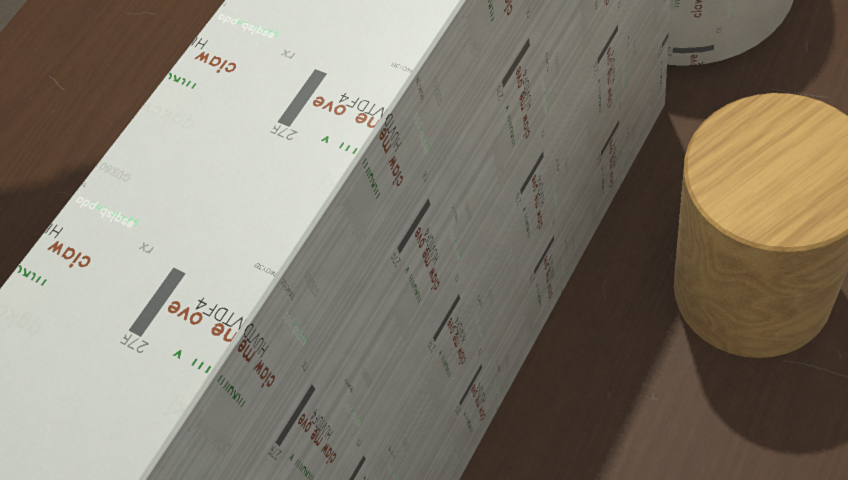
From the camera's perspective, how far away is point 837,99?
0.405 m

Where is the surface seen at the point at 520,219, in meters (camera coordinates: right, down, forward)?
(0.028, -0.006, 0.307)

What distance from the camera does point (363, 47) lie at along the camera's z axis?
21.5 centimetres

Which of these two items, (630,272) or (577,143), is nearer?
(577,143)

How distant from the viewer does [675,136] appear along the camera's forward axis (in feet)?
1.343

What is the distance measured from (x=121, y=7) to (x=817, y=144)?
1.088 feet

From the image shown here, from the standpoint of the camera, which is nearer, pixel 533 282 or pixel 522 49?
pixel 522 49

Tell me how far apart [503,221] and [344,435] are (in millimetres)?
80

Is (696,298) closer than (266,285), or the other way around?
(266,285)

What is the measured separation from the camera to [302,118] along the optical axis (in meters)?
0.209

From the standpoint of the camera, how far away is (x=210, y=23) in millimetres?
226

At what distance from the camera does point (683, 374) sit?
14.26 inches

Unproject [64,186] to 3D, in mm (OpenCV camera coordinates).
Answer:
(-155, -23, 449)

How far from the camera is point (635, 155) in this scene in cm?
40.5

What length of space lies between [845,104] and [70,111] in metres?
0.329

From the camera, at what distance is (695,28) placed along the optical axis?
39.8cm

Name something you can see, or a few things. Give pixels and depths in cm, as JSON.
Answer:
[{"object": "cylinder", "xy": [763, 224], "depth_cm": 29.7}]

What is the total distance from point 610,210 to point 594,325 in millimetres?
48
